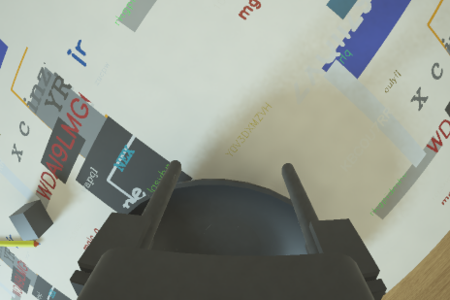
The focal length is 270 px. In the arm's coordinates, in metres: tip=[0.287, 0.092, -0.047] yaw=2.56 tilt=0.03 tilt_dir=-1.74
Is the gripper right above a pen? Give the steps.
Pen: at (16, 243)
Spot straight below the gripper: (232, 148)
Offset right in the picture: about -0.270 m
Offset up in the picture: about -0.143 m
Picture right, in the arm's axes = (cos(yaw), sin(yaw)) = (cos(2.56), sin(2.56)) = (-0.836, 0.549)
Picture up, in the arm's axes = (-sin(yaw), cos(yaw)) = (-0.549, -0.836)
Move = offset right * picture right + offset up * picture up = -0.270 * (-0.836, 0.549) + (-0.143) * (-0.549, -0.836) = (0.304, -0.029) m
Goal = tip + move = (0.287, 0.092) + (0.304, -0.029) = (0.591, 0.063) m
Distance to move = sqrt(0.304^2 + (-0.029)^2) = 0.305 m
Lined up (within 0.02 m)? 0.305 >= 0.02, so no
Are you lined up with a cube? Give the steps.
Cube: at (31, 220)
Spot straight below the gripper: (232, 148)
Offset right in the picture: about -0.199 m
Offset up in the picture: about -0.081 m
Picture right, in the arm's axes = (cos(yaw), sin(yaw)) = (cos(2.56), sin(2.56)) = (-0.836, 0.549)
Picture up, in the arm's axes = (-sin(yaw), cos(yaw)) = (-0.549, -0.836)
Move = offset right * picture right + offset up * picture up = -0.199 * (-0.836, 0.549) + (-0.081) * (-0.549, -0.836) = (0.211, -0.042) m
Goal = tip + move = (0.287, 0.092) + (0.211, -0.042) = (0.498, 0.050) m
Distance to move = sqrt(0.211^2 + (-0.042)^2) = 0.215 m
Lined up (within 0.02 m)? 0.215 >= 0.02, so no
